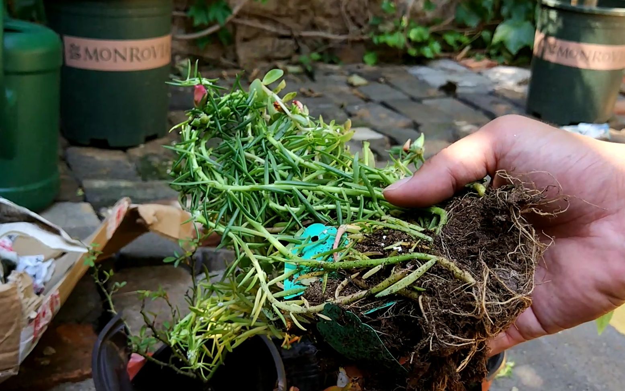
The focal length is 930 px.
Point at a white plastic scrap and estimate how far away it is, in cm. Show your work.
Location: (590, 130)
Opposite edges: (561, 127), (609, 131)
Size in the image = √((609 - 561)² + (131 - 127)²) = 48 px
Actual size ≈ 7.4 cm
Depth = focal length · actual size / size in the image = 930 · 7.4 / 48 = 143.4 cm
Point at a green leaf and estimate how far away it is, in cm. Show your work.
Location: (514, 35)
Opposite edges: (492, 36), (533, 33)
Size in the image = √((533 - 492)² + (36 - 33)²) = 41 px
Actual size ≈ 8.1 cm
Depth = focal length · actual size / size in the image = 930 · 8.1 / 41 = 183.7 cm
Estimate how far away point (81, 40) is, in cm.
127.4
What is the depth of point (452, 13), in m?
1.908
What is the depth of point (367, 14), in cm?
185.0
